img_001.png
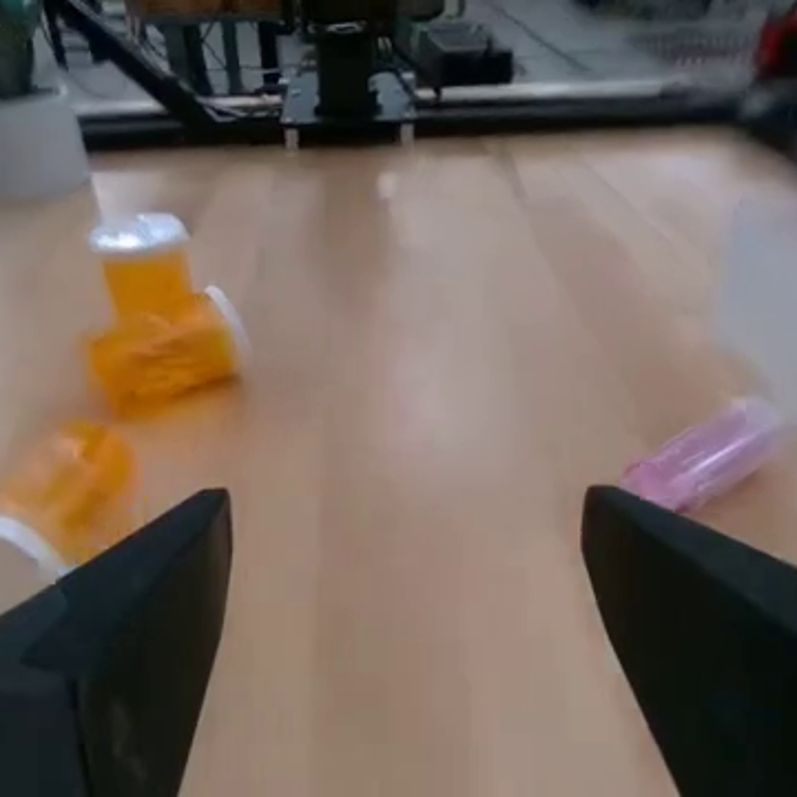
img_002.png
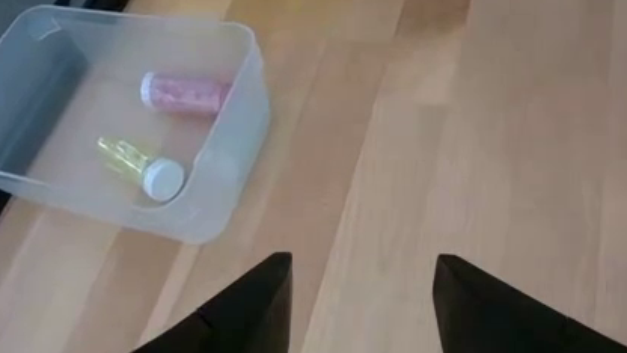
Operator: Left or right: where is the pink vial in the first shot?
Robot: right
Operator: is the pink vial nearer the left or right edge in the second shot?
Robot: left
